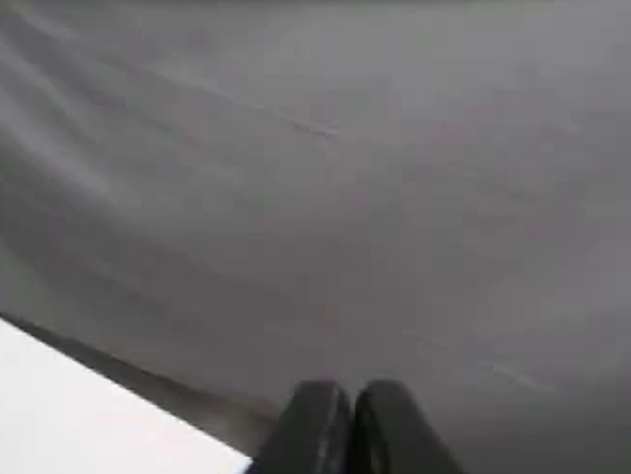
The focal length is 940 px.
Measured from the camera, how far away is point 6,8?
42.99 inches

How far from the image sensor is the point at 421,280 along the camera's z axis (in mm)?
1086

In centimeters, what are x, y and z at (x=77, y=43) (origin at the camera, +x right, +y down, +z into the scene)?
(-27.0, -22.0, 108.0)

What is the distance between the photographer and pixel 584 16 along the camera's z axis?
83.9cm

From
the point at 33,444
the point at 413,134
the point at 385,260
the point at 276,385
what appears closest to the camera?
the point at 33,444

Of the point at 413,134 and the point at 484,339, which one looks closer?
the point at 413,134

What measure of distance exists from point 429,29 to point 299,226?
1.010ft

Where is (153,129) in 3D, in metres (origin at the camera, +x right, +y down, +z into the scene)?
(-0.189, -0.127, 1.111)

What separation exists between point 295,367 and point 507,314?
0.318 m

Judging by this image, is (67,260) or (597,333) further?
(67,260)

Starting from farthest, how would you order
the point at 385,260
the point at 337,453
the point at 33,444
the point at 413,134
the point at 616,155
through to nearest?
the point at 385,260 > the point at 413,134 > the point at 616,155 > the point at 33,444 > the point at 337,453

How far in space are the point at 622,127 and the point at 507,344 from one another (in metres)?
0.315

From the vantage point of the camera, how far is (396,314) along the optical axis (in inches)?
44.48

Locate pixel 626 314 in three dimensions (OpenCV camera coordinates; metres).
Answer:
(0.334, 0.083, 1.006)

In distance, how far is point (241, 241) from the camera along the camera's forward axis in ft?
3.805

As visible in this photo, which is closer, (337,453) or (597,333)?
(337,453)

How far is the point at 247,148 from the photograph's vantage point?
107.3cm

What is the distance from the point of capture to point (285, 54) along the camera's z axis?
0.979 meters

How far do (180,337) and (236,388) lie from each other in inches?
4.25

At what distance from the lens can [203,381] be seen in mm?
1342

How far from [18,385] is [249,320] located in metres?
0.724

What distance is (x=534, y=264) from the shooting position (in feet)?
3.330

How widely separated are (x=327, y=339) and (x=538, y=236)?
0.329 m
